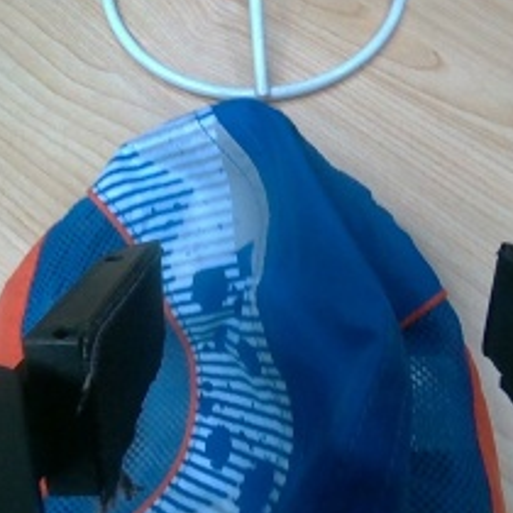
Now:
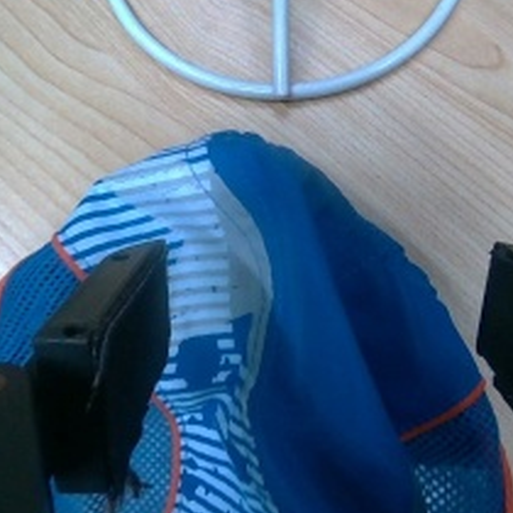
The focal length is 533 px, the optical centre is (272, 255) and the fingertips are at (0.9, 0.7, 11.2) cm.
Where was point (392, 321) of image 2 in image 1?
[365, 239]
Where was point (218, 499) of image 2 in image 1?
[233, 410]
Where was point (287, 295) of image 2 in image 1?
[282, 219]
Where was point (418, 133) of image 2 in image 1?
[377, 121]
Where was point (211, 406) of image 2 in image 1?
[221, 332]
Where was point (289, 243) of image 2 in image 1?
[282, 175]
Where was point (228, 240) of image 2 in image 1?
[230, 182]
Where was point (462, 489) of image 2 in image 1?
[435, 372]
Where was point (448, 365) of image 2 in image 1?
[415, 274]
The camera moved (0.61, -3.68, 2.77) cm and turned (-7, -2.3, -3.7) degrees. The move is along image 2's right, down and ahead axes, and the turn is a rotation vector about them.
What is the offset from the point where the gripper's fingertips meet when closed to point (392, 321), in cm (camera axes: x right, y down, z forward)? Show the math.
In image 1: (365, 239)
Lens distortion: small
Without the rotation = (365, 239) rotated by (7, 2.3, 3.7) degrees = (391, 180)
Parallax in y = 180 - 321 = -141 px
Pixels from centre = 180 - 255 = -75 px
Depth = (focal length × move down - pixels from centre × move ahead) / parallax = (533 × (-3.68) - (-75) × 2.77) / (-141) = (-1961.44 - (-207.75)) / (-141) = -1753.69 / (-141) = 12.4 cm
Right of the camera = (x - centre x) × depth / focal length = (392 - 272) × 12.4 / 533 = 2.8 cm
Down from the camera = (y - centre y) × depth / focal length = (321 - 255) × 12.4 / 533 = 1.5 cm
From the fingertips = (right, down, depth) - fingertips = (2.8, 1.5, 12.4) - (0.9, 0.7, 11.2) = (1.9, 0.8, 1.2) cm
Between the fingers? maybe
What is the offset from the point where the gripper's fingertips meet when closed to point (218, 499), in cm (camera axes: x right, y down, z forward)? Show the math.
In image 1: (233, 410)
Lens distortion: small
Without the rotation = (233, 410) rotated by (7, 2.3, 3.7) degrees = (248, 339)
Parallax in y = 339 - 499 = -160 px
Pixels from centre = 339 - 255 = 84 px
Depth = (focal length × move down - pixels from centre × move ahead) / parallax = (533 × (-3.68) - 84 × 2.77) / (-160) = (-1961.44 - 232.68) / (-160) = -2194.12 / (-160) = 13.7 cm
Right of the camera = (x - centre x) × depth / focal length = (218 - 272) × 13.7 / 533 = -1.4 cm
Down from the camera = (y - centre y) × depth / focal length = (499 - 255) × 13.7 / 533 = 6.3 cm
From the fingertips = (right, down, depth) - fingertips = (-1.4, 6.3, 13.7) - (0.9, 0.7, 11.2) = (-2.3, 5.6, 2.5) cm
Between the fingers? no
